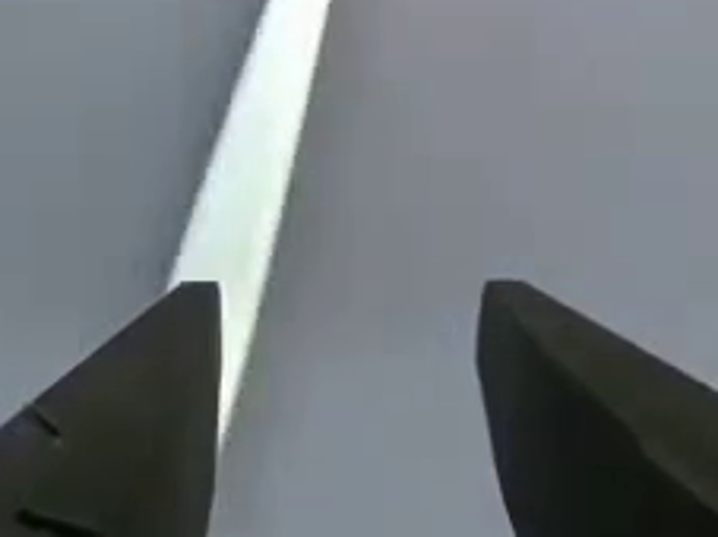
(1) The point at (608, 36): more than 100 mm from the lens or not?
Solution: Yes
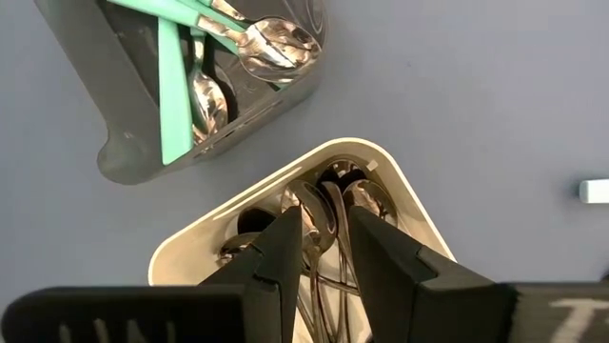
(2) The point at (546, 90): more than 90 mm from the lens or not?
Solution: Yes
